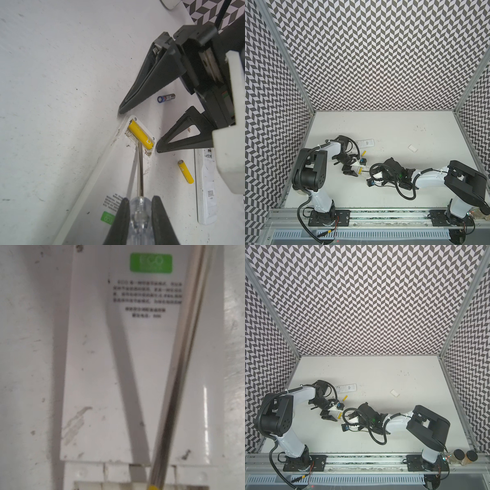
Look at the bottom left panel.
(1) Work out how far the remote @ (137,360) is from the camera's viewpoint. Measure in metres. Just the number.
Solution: 0.095
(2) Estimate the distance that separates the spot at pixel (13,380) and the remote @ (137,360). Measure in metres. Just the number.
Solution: 0.050
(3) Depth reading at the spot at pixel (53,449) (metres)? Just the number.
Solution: 0.103
